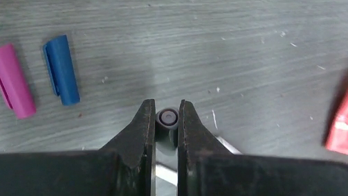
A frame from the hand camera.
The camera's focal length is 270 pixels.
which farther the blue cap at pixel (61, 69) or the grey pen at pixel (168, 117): the blue cap
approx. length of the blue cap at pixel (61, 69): 4.1 cm
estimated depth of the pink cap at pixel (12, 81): 14.9 cm
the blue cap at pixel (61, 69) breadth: 1.5 cm
